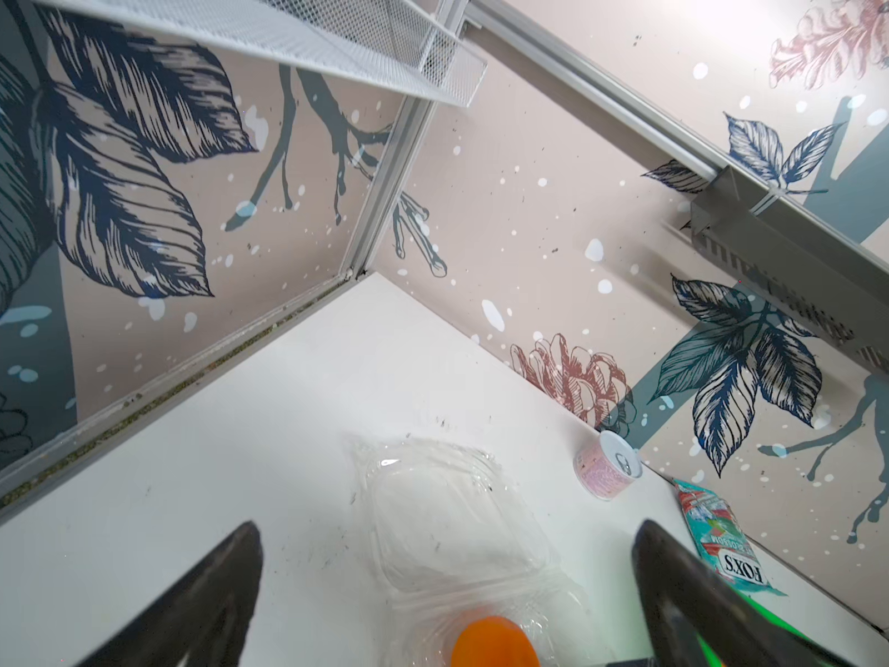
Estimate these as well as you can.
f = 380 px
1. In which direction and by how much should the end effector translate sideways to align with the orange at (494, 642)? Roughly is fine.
The side offset from the fingertips to the orange at (494, 642) works out to 4 cm to the right.
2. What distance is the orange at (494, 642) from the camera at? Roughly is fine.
The orange at (494, 642) has a depth from the camera of 30 cm.
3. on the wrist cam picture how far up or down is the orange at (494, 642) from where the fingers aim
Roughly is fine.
The up/down move of the end effector in its own frame that lines it up with the orange at (494, 642) is 26 cm down.
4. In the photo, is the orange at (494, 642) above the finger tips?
No.
